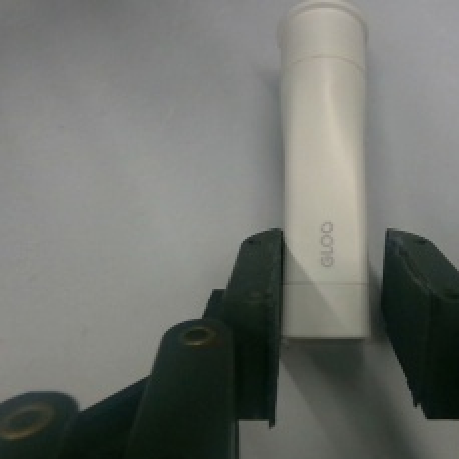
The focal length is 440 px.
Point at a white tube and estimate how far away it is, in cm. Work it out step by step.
Position in the image: (321, 29)
Opposite edges: (284, 169), (360, 169)
Apparent size = 360 − 284 = 76 px
True size ≈ 1.8 cm
Distance from the camera = focal length × true size / apparent size = 440 × 1.8 / 76 = 10.4 cm
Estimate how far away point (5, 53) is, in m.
0.153
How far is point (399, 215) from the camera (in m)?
0.122
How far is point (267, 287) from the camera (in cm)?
7.3
